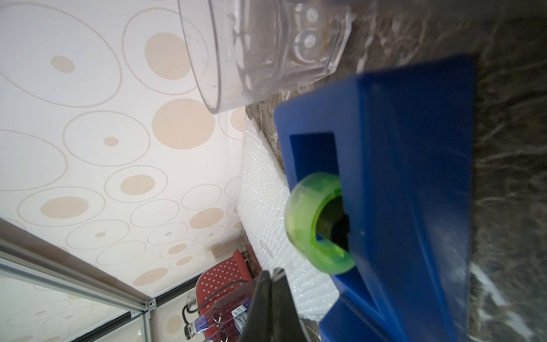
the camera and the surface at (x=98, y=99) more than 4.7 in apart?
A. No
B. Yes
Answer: B.
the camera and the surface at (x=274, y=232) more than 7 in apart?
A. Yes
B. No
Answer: A.
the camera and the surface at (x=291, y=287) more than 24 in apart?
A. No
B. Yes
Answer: A.
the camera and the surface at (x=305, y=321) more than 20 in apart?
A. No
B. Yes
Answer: A.
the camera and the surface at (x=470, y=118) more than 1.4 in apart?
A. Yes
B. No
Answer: A.
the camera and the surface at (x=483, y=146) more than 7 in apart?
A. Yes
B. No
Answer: B.
